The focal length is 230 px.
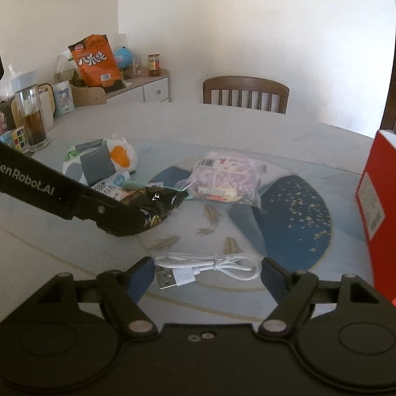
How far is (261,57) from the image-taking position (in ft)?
3.331

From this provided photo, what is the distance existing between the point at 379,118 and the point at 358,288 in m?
1.416

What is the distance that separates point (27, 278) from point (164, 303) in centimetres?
15.5

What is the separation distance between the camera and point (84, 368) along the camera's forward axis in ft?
0.116

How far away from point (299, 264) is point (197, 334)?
177 millimetres

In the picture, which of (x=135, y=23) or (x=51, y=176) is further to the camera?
(x=135, y=23)

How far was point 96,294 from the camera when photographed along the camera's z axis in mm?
78

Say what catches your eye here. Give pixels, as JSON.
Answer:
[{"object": "coiled white USB cable", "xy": [204, 268]}]

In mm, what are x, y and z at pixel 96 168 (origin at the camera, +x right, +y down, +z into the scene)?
(-143, -42, 296)

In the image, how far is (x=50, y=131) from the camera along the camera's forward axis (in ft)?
1.884

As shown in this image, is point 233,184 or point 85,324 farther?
point 233,184

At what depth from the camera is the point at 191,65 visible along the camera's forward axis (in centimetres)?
115.1

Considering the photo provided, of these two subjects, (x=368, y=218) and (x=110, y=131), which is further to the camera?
(x=110, y=131)

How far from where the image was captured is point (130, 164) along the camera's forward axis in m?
0.322

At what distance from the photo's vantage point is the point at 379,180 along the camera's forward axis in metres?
0.207

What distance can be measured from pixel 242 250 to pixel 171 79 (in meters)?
1.291

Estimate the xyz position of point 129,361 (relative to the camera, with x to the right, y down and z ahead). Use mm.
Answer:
(-17, 38, 41)

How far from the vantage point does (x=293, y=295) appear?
7.0 centimetres
